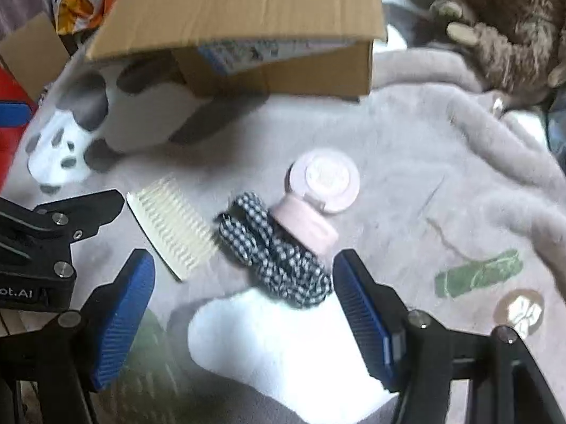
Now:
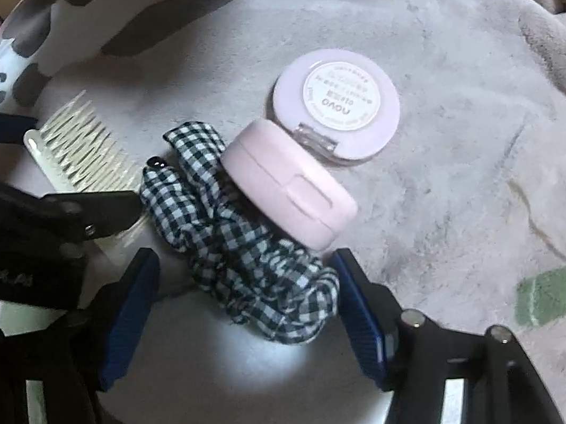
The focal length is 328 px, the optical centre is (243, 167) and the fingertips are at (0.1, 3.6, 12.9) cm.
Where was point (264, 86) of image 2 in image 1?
[283, 171]
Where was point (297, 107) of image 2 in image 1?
[303, 184]
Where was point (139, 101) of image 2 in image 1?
[202, 177]
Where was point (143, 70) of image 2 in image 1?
[203, 156]
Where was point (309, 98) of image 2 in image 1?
[309, 179]
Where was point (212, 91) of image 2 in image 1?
[253, 174]
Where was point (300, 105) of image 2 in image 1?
[305, 183]
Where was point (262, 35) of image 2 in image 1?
[279, 139]
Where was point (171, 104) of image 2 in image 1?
[226, 179]
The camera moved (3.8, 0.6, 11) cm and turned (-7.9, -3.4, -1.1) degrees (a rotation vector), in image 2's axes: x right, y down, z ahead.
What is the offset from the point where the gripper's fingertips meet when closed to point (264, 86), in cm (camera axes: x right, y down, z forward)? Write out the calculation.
Same point in image 1: (283, 171)
Lens distortion: small
With the camera's turn undone = (283, 171) rotated by (7.9, 3.4, 1.1) degrees = (304, 126)
Parallax in x = 304 - 264 = 40 px
Pixels from centre = 304 - 243 = 61 px
Depth = (focal length × move right - pixels from centre × move ahead) / parallax = (328 × 3.8 - 61 × 11) / 40 = (1246.4 - 671) / 40 = 575.4 / 40 = 14.4 cm
Right of the camera = (x - centre x) × depth / focal length = (264 - 243) × 14.4 / 328 = 0.9 cm
Down from the camera = (y - centre y) × depth / focal length = (86 - 167) × 14.4 / 328 = -3.6 cm
From the fingertips = (right, down, depth) - fingertips = (0.9, -3.6, 14.4) - (0.1, 3.6, 12.9) = (0.8, -7.2, 1.5) cm
Between the fingers? no
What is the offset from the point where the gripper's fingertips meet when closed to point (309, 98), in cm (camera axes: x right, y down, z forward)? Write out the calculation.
Same point in image 1: (309, 179)
Lens distortion: too large to triangulate
Depth by eye ≈ 14.1 cm
Right of the camera = (x - centre x) × depth / focal length = (309 - 243) × 14.1 / 328 = 2.8 cm
Down from the camera = (y - centre y) × depth / focal length = (98 - 167) × 14.1 / 328 = -3.0 cm
From the fingertips = (right, down, depth) - fingertips = (2.8, -3.0, 14.1) - (0.1, 3.6, 12.9) = (2.7, -6.6, 1.2) cm
Between the fingers? no
